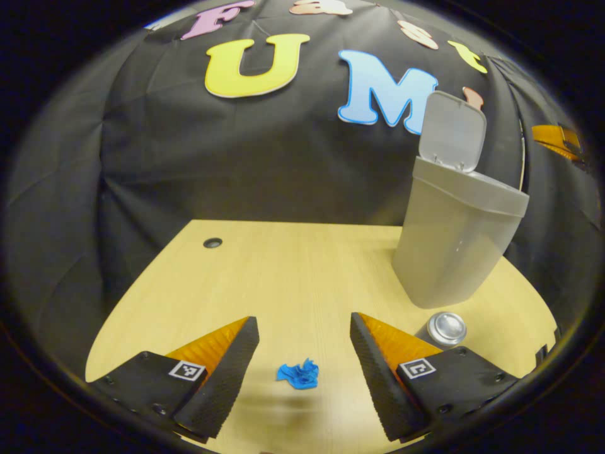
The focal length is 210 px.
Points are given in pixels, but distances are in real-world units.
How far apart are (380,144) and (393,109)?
155 millimetres

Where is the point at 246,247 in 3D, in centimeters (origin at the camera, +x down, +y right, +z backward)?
(6.2, -15.1, -52.1)

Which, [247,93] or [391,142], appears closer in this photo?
[247,93]

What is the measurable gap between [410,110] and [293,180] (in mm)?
493

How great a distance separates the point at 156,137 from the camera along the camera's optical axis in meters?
0.49

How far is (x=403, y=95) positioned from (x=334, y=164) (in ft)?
1.26

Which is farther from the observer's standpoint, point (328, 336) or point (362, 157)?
point (362, 157)

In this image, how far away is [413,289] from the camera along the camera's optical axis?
35.9 centimetres

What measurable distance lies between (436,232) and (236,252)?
1.505 feet

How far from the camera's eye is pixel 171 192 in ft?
1.94

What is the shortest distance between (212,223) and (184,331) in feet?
1.47

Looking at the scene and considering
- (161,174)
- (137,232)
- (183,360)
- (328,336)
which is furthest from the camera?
(137,232)

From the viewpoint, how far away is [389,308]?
344 mm

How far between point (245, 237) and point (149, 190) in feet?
1.45

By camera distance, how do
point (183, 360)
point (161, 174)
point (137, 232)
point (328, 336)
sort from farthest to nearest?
point (137, 232), point (161, 174), point (328, 336), point (183, 360)

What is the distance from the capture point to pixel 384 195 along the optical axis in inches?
25.20

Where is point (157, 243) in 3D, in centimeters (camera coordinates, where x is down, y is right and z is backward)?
(7.4, -60.3, -67.7)

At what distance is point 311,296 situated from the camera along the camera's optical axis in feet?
1.22

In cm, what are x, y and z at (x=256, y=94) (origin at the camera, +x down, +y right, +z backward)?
(-45.5, -13.8, -47.5)

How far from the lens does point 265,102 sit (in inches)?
19.32

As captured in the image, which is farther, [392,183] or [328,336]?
[392,183]

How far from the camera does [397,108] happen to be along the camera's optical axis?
0.50 meters

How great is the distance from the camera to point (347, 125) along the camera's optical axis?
53.1 cm
